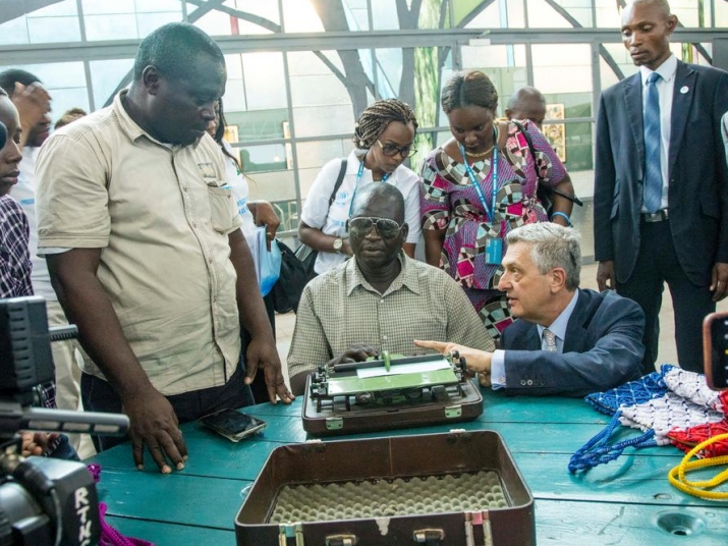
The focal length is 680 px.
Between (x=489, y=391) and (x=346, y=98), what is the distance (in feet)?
16.2

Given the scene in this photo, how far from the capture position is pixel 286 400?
211 cm

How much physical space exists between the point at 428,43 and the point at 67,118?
3895 millimetres

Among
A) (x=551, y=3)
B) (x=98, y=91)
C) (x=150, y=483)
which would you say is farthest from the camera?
(x=551, y=3)

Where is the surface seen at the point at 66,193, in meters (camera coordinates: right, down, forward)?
(-0.74, -0.20, 1.69)

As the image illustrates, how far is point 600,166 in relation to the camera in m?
3.19

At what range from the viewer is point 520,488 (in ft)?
3.84

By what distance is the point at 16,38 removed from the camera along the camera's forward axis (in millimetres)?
5527

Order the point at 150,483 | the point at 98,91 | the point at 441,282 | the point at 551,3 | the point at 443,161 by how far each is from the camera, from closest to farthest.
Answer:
the point at 150,483 < the point at 441,282 < the point at 443,161 < the point at 98,91 < the point at 551,3

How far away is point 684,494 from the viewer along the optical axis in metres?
1.33

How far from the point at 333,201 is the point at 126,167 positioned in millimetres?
1490

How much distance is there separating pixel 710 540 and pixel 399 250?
5.38 feet

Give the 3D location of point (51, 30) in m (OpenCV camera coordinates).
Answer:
(-2.57, -1.99, 5.62)

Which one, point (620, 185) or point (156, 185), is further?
point (620, 185)

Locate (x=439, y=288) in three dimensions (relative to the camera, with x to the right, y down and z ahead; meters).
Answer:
(0.29, 0.06, 2.60)

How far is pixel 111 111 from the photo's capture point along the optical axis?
6.10 feet

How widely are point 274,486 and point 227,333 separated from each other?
75 centimetres

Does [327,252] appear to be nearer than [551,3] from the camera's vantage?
Yes

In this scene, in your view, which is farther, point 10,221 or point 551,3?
point 551,3

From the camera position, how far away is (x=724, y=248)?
289cm

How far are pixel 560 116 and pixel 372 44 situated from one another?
7.49 ft

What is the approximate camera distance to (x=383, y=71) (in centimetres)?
666

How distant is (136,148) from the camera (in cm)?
183
